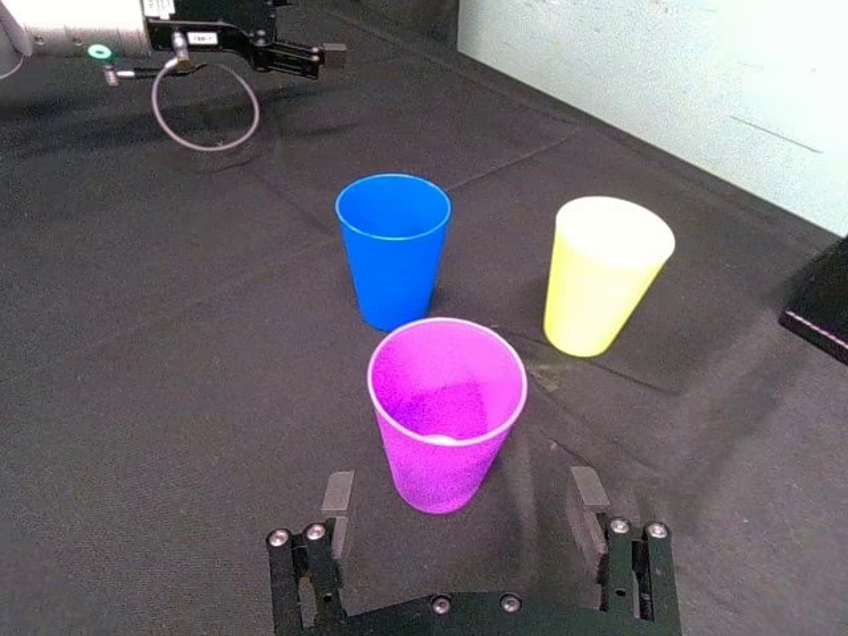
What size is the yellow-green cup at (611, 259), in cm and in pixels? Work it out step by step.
Physical span ≈ 9.3 cm
Edge pixels: (601, 353), (619, 199)
Apparent span = √((619 − 601)² + (353 − 199)²) = 155 px
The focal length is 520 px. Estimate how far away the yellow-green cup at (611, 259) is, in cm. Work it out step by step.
Depth = focal length × physical span ÷ apparent span = 520 × 9.3 ÷ 155 = 31.2 cm
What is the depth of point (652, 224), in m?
0.29
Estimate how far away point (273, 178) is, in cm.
45.1
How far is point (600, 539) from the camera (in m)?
0.15
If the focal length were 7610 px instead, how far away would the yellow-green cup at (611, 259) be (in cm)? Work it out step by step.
Depth = focal length × physical span ÷ apparent span = 7610 × 9.3 ÷ 155 = 456.6 cm
